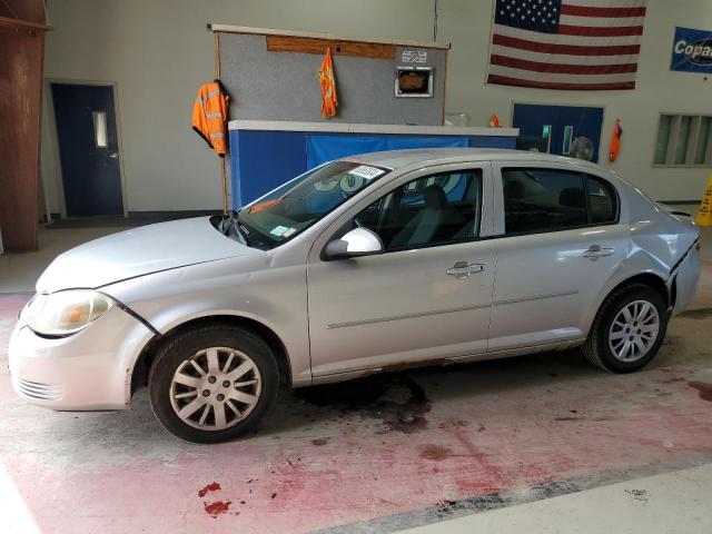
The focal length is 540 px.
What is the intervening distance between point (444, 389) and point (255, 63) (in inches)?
191

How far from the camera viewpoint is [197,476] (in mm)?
2576

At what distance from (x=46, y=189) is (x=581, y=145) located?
926 cm

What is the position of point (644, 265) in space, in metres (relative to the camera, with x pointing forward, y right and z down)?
(3.56, 1.91, -0.01)

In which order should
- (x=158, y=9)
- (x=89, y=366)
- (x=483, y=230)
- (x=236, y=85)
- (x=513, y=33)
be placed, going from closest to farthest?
(x=89, y=366) → (x=483, y=230) → (x=236, y=85) → (x=158, y=9) → (x=513, y=33)

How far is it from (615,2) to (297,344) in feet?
39.9

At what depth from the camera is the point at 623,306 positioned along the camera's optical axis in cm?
360

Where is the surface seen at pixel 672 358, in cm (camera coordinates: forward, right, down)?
(409, 240, 69)

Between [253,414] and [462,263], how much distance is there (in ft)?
4.65

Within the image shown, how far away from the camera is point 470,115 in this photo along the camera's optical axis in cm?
1134

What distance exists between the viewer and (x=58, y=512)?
2330 mm

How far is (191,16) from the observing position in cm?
944

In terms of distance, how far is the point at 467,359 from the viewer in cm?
329

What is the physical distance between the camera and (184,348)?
2.66 meters

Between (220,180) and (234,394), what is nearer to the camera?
(234,394)

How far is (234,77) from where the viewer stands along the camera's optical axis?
6.57 m

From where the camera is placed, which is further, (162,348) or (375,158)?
(375,158)

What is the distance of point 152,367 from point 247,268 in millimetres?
667

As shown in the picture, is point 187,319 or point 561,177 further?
point 561,177

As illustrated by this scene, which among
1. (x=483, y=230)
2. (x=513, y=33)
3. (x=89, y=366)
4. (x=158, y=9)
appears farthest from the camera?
(x=513, y=33)

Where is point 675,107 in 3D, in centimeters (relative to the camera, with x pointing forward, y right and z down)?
(1313, 778, -388)

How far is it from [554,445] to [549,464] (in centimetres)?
20

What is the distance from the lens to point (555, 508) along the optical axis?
93.9 inches
